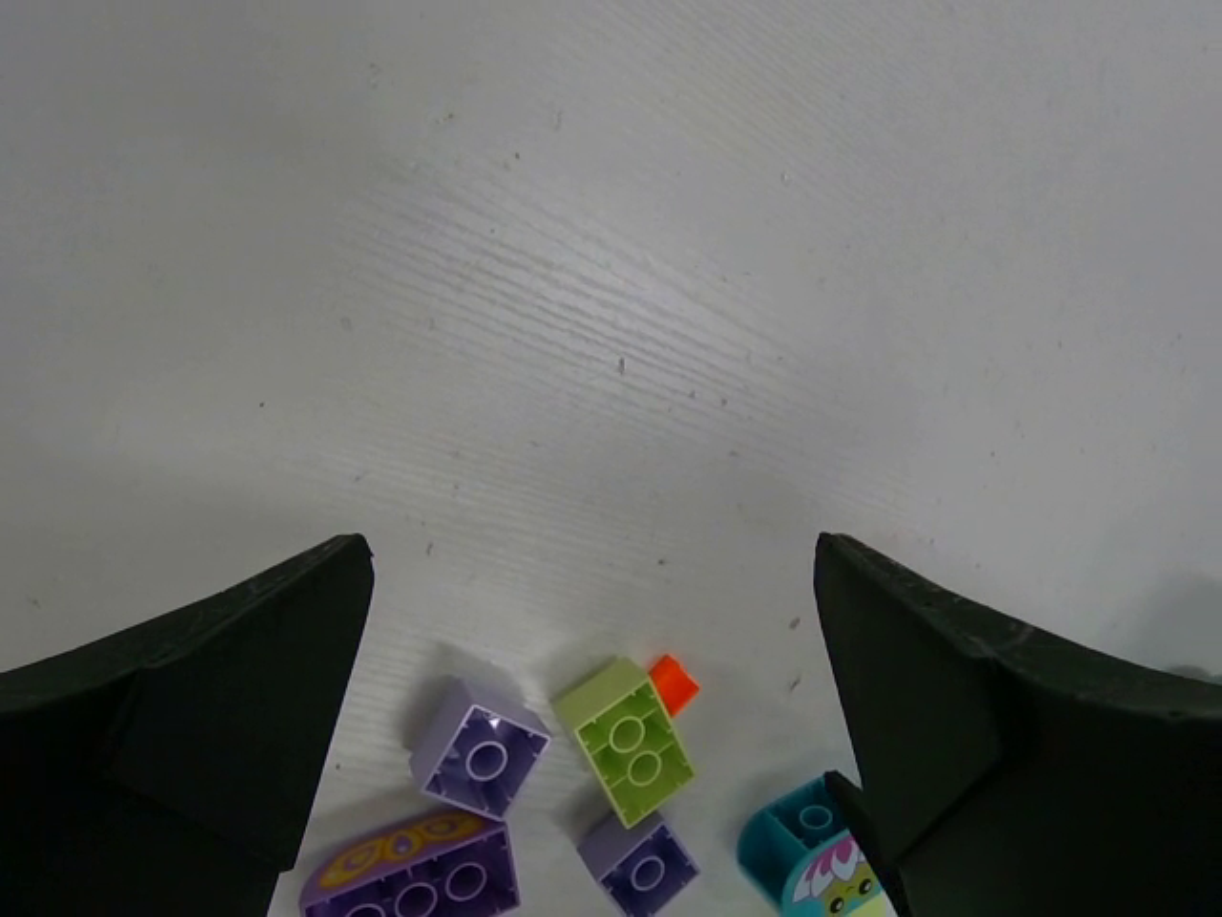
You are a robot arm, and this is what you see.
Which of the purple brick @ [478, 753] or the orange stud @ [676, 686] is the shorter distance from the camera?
It's the purple brick.
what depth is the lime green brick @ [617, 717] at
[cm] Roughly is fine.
25 centimetres from the camera.
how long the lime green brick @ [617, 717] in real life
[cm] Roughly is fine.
It measures roughly 5 centimetres.
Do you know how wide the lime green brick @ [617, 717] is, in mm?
That'd be about 31 millimetres.
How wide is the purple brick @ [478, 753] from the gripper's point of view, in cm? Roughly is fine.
Probably around 3 centimetres.
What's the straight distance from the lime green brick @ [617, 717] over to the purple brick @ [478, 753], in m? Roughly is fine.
Looks like 0.05 metres.
